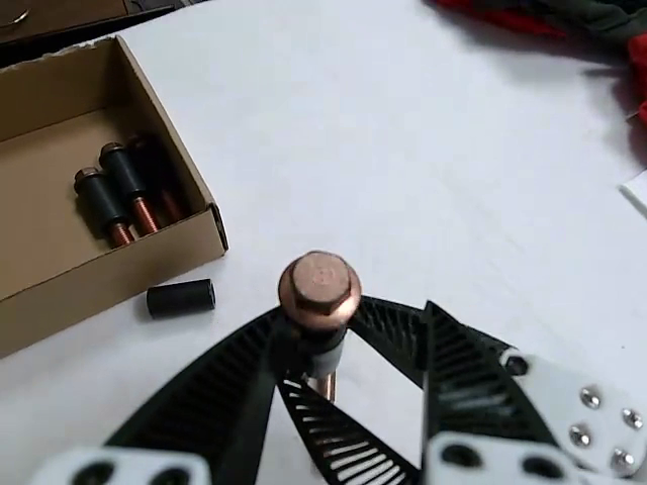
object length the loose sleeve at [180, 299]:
4 centimeters.
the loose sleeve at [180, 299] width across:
2 centimeters.
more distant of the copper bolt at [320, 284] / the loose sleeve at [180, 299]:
The loose sleeve.
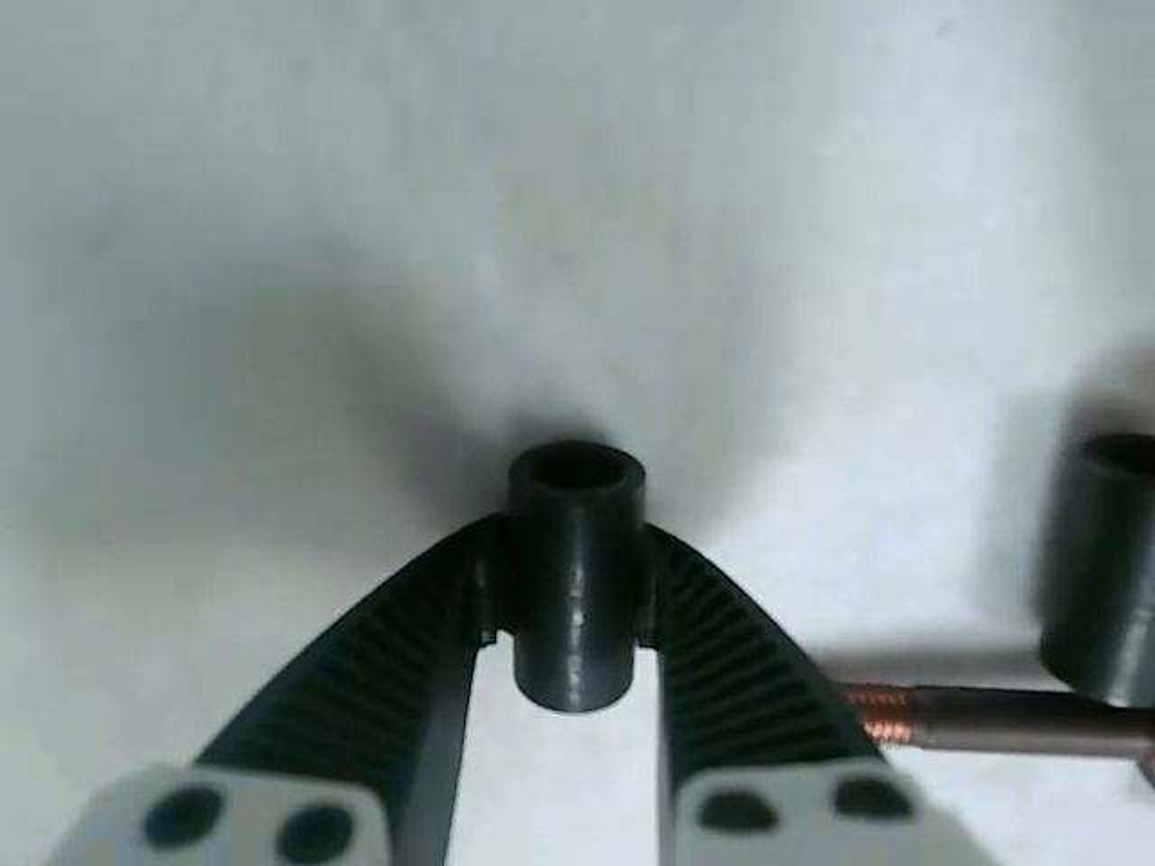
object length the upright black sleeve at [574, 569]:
4 centimeters.
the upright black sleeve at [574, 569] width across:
2 centimeters.
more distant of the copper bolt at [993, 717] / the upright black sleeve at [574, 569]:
The copper bolt.
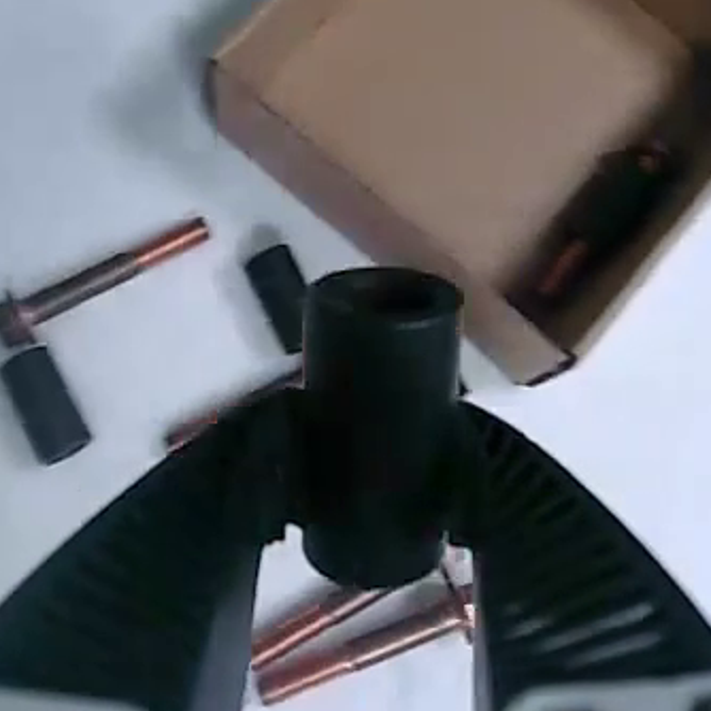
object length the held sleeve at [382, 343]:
4 centimeters.
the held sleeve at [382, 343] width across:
2 centimeters.
